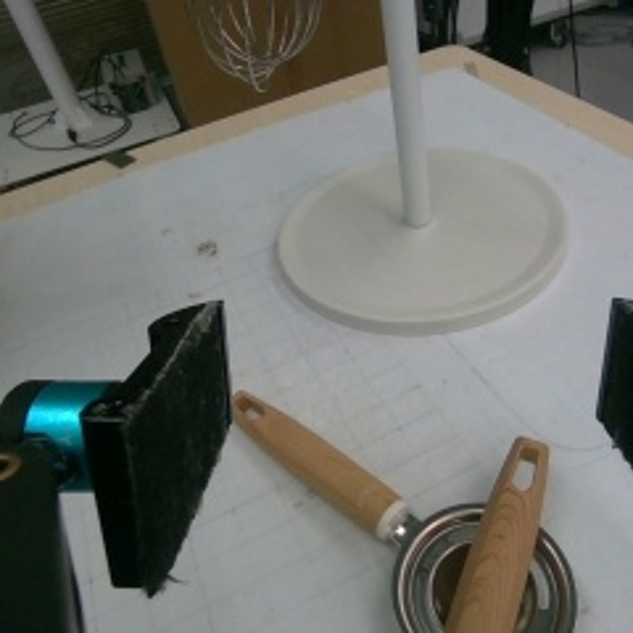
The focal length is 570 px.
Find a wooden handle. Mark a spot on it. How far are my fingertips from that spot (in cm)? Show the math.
Where the fingertips would meet: pixel (401, 359), depth ≈ 11.2 cm
Wooden handle: pixel (502, 552), depth ≈ 21.8 cm
Forward = object depth − fingertip depth = 21.8 − 11.2 = 10.6 cm
Right of the fingertips ≈ 4.7 cm
Down from the fingertips ≈ 8.2 cm
Total distance = √(forward² + right² + down²) = √(10.6² + 4.7² + 8.2²) = 14.2 cm
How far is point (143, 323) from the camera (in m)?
0.398
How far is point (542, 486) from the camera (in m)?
0.241
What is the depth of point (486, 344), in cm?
33.8
